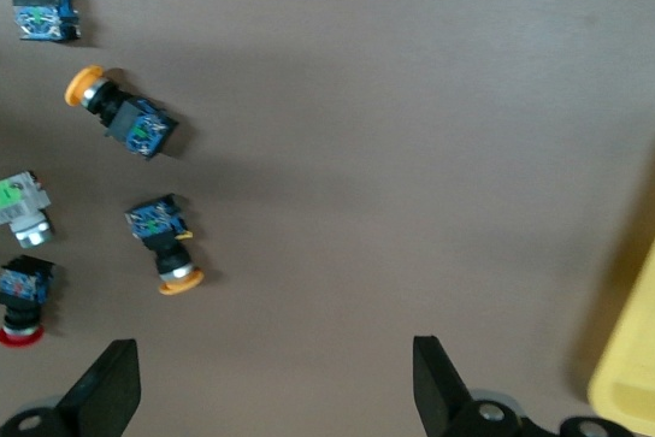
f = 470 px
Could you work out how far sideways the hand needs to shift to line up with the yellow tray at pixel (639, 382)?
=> From here, 29.8 centimeters to the right.
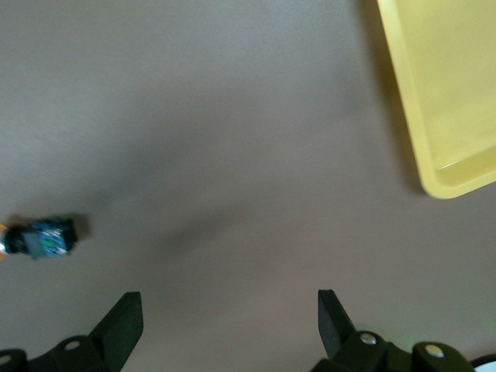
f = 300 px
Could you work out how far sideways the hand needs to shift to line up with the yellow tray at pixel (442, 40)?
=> From here, 20.4 centimeters to the right.
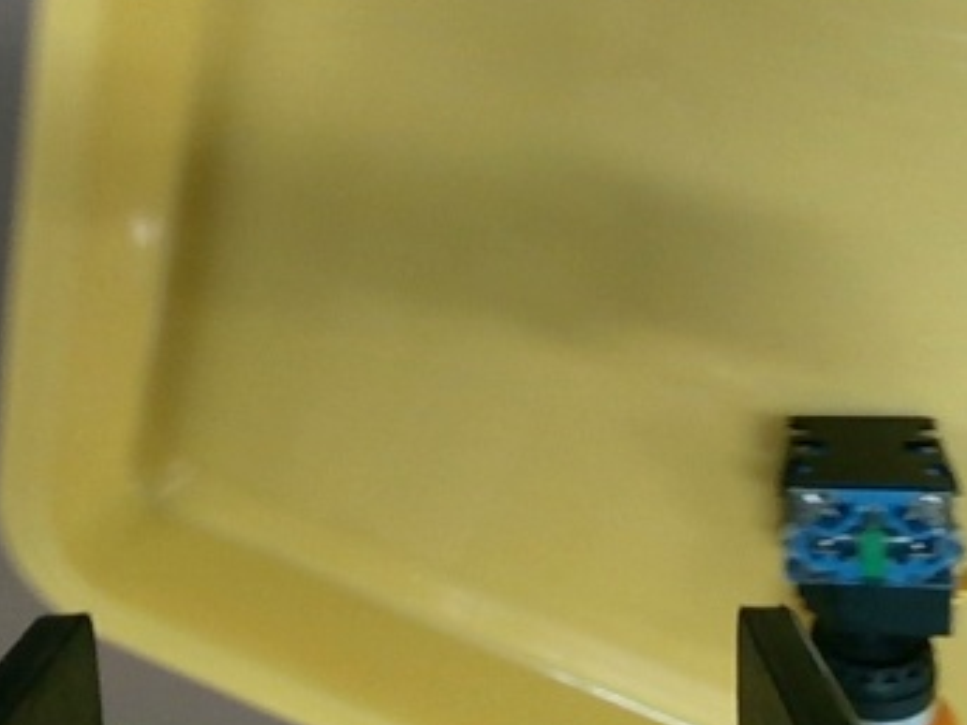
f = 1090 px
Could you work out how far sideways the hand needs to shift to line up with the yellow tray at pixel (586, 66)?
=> From here, 3.2 centimeters to the right.
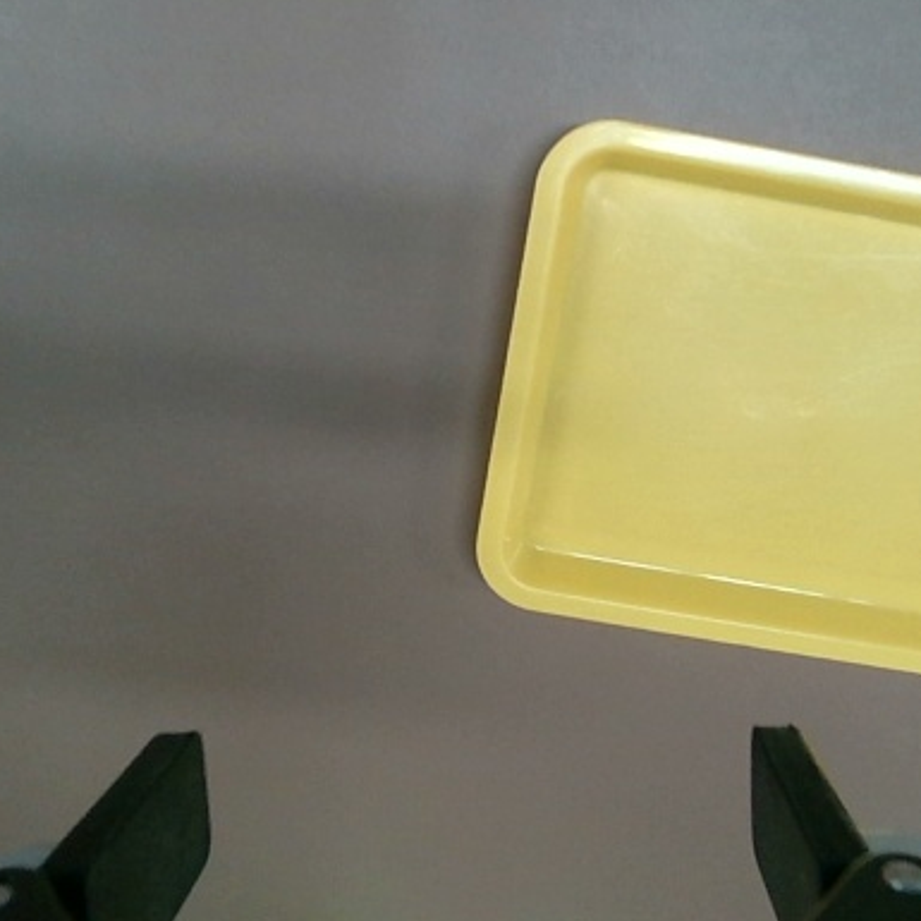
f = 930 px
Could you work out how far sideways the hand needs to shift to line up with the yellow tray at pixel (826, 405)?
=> From here, 17.0 centimeters to the right.
